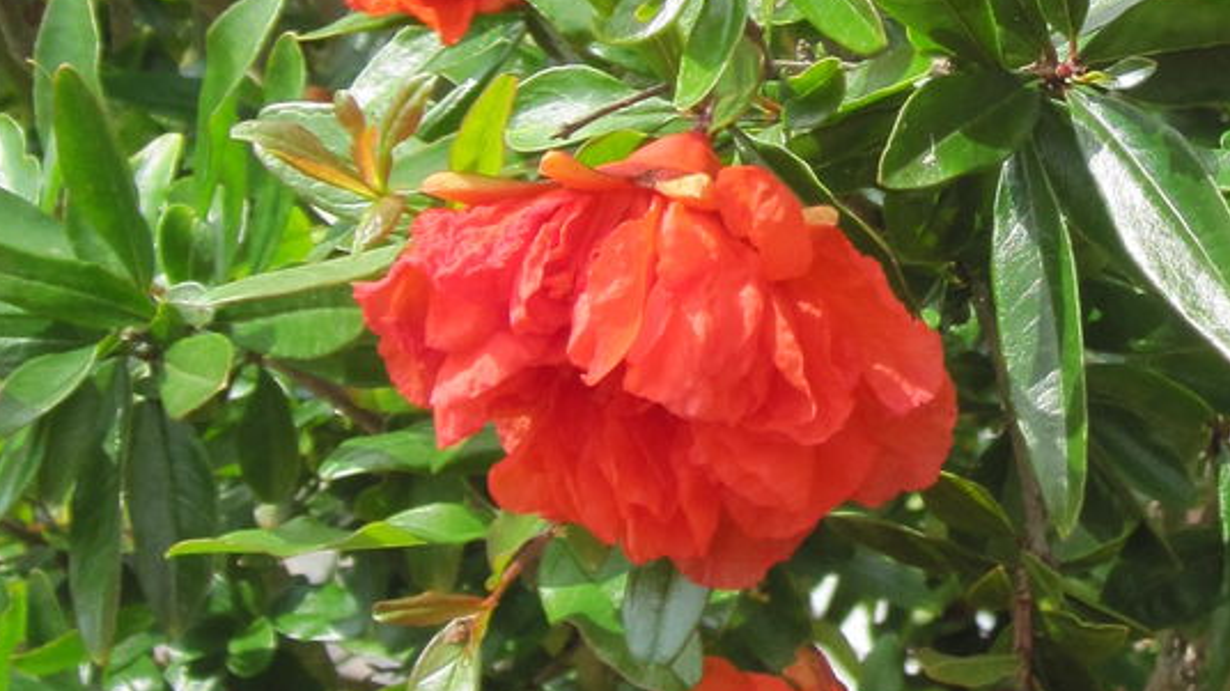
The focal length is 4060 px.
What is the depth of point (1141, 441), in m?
0.755
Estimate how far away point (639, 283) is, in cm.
64.7
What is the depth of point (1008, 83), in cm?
69.6
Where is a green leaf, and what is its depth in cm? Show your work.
Position in the image: (1042, 334)
Edge pixels: (1020, 152), (1063, 536)
Size in pixels = √((1063 - 1020)² + (536 - 152)²) = 386 px
Physical size ≈ 6.5 cm
Distance = focal length × physical size / size in pixels = 4060 × 6.5 / 386 = 68.4 cm
